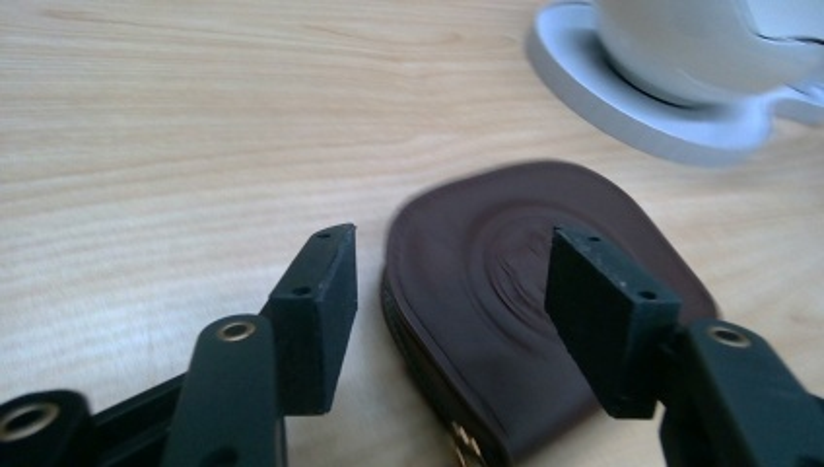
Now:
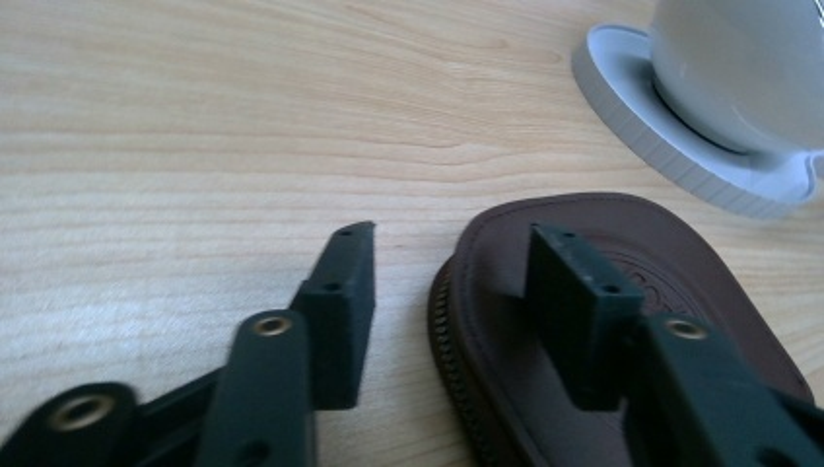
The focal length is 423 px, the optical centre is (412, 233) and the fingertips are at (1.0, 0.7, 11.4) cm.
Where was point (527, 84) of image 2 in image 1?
[480, 72]
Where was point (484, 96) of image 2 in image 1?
[439, 89]
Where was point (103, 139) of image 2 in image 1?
[103, 176]
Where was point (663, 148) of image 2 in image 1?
[615, 115]
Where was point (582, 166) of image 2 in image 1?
[533, 141]
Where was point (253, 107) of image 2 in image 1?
[225, 131]
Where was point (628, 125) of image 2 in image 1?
[580, 97]
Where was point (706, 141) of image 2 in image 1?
[658, 101]
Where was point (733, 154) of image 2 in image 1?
[687, 110]
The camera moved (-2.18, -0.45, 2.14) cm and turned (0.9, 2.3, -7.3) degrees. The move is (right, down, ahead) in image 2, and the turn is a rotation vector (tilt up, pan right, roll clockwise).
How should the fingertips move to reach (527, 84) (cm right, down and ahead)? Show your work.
Same point in image 1: (480, 72)
Lens distortion: small
Without the rotation = (480, 72) rotated by (-0.9, -2.3, 7.3) degrees = (482, 89)
Parallax in x = 482 − 527 = -45 px
Pixels from centre = 482 − 412 = 70 px
Depth = (focal length × move right − pixels from centre × move ahead) ÷ parallax = (423 × (-2.18) − 70 × 2.14) ÷ (-45) = (-922.14 − 149.8) ÷ (-45) = -1071.94 ÷ (-45) = 23.8 cm
Right of the camera = (x − centre x) × depth ÷ focal length = (527 − 412) × 23.8 ÷ 423 = 6.5 cm
Down from the camera = (y − centre y) × depth ÷ focal length = (84 − 233) × 23.8 ÷ 423 = -8.4 cm
Offset = (right, down, depth) − fingertips = (6.5, -8.4, 23.8) − (1.0, 0.7, 11.4) = (5.5, -9.1, 12.4) cm
Would closing now pinch that exact spot? no
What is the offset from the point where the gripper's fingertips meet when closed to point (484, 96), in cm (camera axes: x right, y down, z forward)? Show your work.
Same point in image 1: (439, 89)
Lens distortion: small
Without the rotation = (439, 89) rotated by (-0.9, -2.3, 7.3) degrees = (439, 100)
Parallax in x = 439 − 484 = -45 px
Pixels from centre = 439 − 412 = 27 px
Depth = (focal length × move right − pixels from centre × move ahead) ÷ parallax = (423 × (-2.18) − 27 × 2.14) ÷ (-45) = (-922.14 − 57.78) ÷ (-45) = -979.92 ÷ (-45) = 21.8 cm
Right of the camera = (x − centre x) × depth ÷ focal length = (484 − 412) × 21.8 ÷ 423 = 3.7 cm
Down from the camera = (y − centre y) × depth ÷ focal length = (96 − 233) × 21.8 ÷ 423 = -7.1 cm
Offset = (right, down, depth) − fingertips = (3.7, -7.1, 21.8) − (1.0, 0.7, 11.4) = (2.7, -7.8, 10.4) cm
Would closing now pinch that exact spot? no
